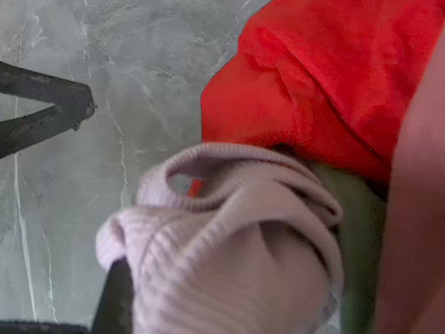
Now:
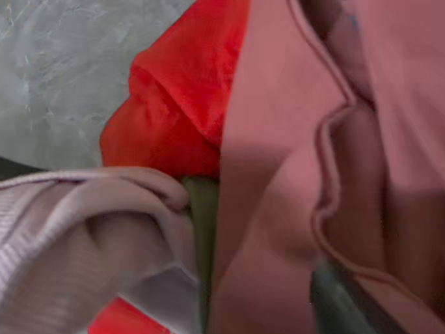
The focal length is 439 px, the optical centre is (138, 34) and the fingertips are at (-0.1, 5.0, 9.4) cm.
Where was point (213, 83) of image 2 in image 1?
[363, 64]
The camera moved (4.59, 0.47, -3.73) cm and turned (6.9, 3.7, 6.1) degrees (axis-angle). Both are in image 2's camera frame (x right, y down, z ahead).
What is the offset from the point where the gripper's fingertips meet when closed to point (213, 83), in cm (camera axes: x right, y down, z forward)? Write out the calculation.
Match in image 1: (363, 64)
Lens distortion: small
Corrected for the turn = (363, 64) rotated by (-6.9, -3.7, -6.1) degrees = (335, 94)
Disparity in x = 335 - 213 = 122 px
Pixels from centre = 335 - 138 = 197 px
Depth = (focal length × move right - pixels from centre × move ahead) / disparity = (439 × 4.59 - 197 × (-3.73)) / 122 = (2015.01 - (-734.81)) / 122 = 2749.82 / 122 = 22.5 cm
Right of the camera ≈ 3.9 cm
Down from the camera ≈ 2.3 cm
Offset = (right, down, depth) - fingertips = (3.9, 2.3, 22.5) - (-0.1, 5.0, 9.4) = (4.0, -2.7, 13.1) cm
Between the fingers? no
